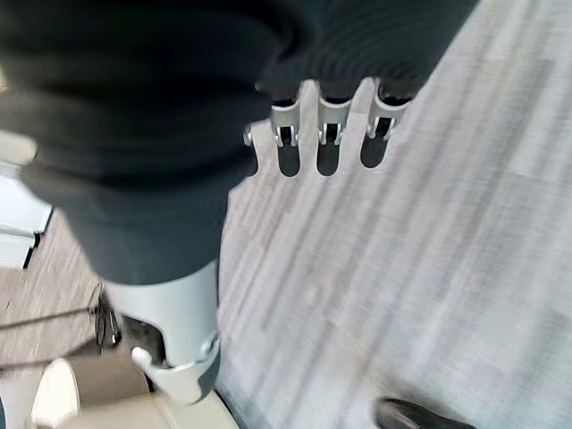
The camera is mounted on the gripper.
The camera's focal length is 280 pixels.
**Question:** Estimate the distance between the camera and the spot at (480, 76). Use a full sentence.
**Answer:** The camera sees the spot at (480, 76) at a depth of 562 millimeters.

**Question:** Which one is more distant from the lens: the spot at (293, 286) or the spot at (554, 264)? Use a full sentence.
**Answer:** Comparing the spot at (554, 264) and the spot at (293, 286), the more distant object is the spot at (293, 286).

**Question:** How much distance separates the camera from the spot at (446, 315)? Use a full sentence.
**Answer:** The depth of the spot at (446, 315) is 524 millimeters.

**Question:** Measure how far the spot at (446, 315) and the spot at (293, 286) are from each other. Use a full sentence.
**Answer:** The straight-line distance between the spot at (446, 315) and the spot at (293, 286) is 345 millimeters.

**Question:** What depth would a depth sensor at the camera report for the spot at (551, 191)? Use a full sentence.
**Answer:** The scene depth at the spot at (551, 191) is 465 millimeters.

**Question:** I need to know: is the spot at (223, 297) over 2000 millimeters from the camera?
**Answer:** nope

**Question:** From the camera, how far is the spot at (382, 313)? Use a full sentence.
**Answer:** The camera's distance to the spot at (382, 313) comes out to 590 millimeters.

